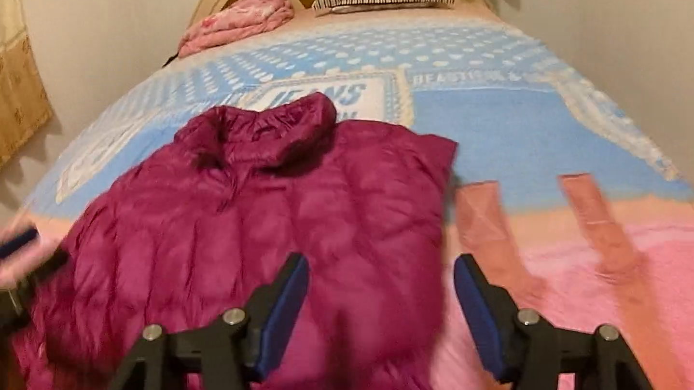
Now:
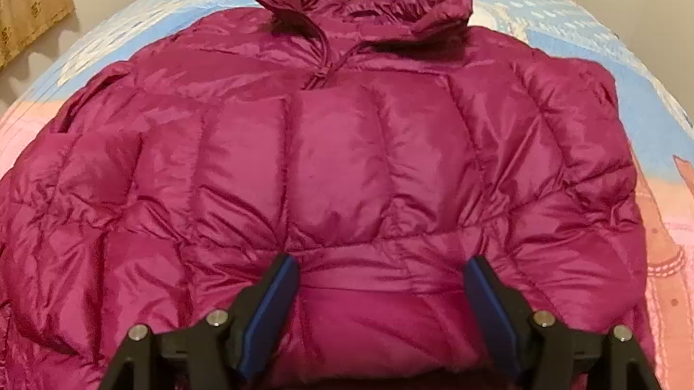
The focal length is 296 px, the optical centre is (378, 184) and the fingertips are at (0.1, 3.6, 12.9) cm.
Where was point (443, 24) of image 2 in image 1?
[294, 146]
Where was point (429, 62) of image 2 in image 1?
[296, 175]
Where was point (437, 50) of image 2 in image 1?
[306, 159]
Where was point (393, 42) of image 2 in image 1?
[267, 166]
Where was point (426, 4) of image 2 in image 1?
[306, 111]
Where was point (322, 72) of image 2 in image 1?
[228, 198]
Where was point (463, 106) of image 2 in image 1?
[296, 212]
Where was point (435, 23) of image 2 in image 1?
[286, 148]
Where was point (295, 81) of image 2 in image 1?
[211, 208]
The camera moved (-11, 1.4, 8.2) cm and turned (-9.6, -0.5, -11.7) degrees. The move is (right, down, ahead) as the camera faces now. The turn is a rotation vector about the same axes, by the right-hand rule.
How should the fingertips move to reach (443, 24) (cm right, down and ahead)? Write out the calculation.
In image 1: (294, 146)
Lens distortion: too large to triangulate
Depth by eye ~ 17.8 cm
Right of the camera ~ 4.5 cm
Down from the camera ~ -11.0 cm
Offset = (right, down, depth) - fingertips = (4.5, -11.0, 17.8) - (0.1, 3.6, 12.9) = (4.4, -14.6, 4.9) cm
Between the fingers? no
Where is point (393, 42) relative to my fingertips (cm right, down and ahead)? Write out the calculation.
In image 1: (267, 166)
Lens distortion: too large to triangulate
Depth by eye ~ 20.0 cm
Right of the camera ~ 1.1 cm
Down from the camera ~ -10.5 cm
Offset = (right, down, depth) - fingertips = (1.1, -10.5, 20.0) - (0.1, 3.6, 12.9) = (1.0, -14.1, 7.1) cm
Between the fingers? no
